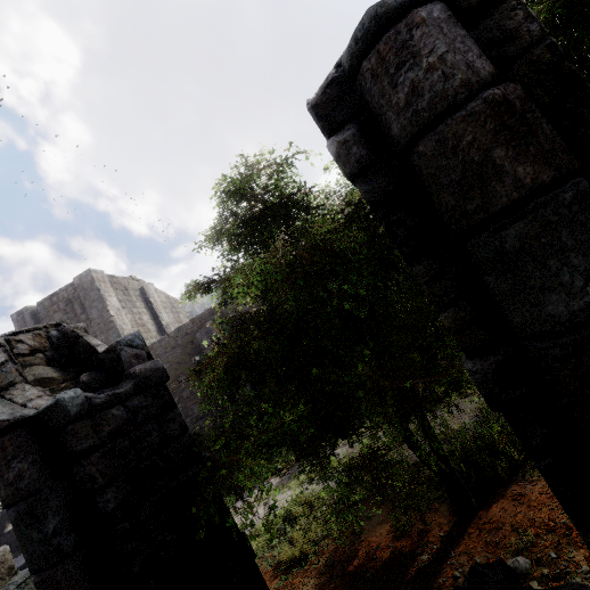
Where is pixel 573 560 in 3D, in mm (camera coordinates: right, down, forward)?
(3769, 3580, 5109)

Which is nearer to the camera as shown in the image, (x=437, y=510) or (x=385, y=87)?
(x=385, y=87)

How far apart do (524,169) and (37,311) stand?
1078 inches

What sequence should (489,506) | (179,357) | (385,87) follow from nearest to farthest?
(385,87), (489,506), (179,357)

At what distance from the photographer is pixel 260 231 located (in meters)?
5.64

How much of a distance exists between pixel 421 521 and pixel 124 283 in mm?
23961

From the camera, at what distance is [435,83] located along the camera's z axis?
1835 mm

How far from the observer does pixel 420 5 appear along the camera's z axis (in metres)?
1.90

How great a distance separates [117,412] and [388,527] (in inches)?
265

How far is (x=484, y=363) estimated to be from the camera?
7.02 feet

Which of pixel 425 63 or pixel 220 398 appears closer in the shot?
pixel 425 63

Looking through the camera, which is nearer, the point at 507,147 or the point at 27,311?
the point at 507,147

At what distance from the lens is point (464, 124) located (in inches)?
71.1

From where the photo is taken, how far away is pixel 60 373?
4.65 m

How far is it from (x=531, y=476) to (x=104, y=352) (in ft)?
25.6

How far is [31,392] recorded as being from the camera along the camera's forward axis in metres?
3.91

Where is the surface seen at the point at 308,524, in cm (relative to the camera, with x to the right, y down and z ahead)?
(34, 601, 997)

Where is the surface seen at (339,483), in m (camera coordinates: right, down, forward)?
(0.50, 2.09, 4.20)

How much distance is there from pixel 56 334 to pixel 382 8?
5.19m

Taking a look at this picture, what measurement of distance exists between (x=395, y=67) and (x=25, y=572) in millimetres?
7508

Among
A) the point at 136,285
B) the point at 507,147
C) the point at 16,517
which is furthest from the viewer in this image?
the point at 136,285

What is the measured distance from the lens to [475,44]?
1.88 m

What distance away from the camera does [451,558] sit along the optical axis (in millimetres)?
6349
